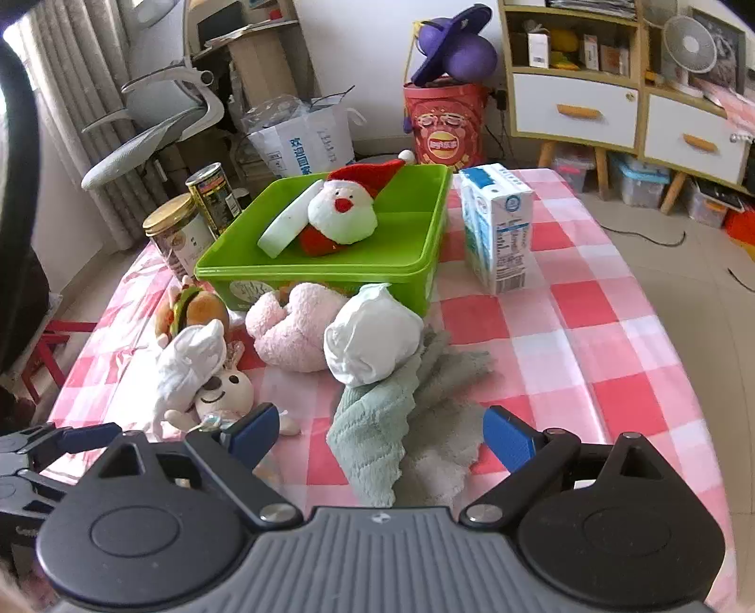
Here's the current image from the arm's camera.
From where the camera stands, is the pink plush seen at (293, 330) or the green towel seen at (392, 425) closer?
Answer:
I'd say the green towel.
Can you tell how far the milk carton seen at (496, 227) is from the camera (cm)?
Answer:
Its depth is about 25.9 centimeters.
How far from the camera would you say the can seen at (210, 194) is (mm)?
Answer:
Maybe 390 millimeters.
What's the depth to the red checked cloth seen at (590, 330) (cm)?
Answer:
Somewhere near 26.5 centimeters.
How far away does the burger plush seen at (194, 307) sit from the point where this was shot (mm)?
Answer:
295 millimeters, roughly.
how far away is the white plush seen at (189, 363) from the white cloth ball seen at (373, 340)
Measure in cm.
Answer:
Somewhere around 14.0 centimeters.
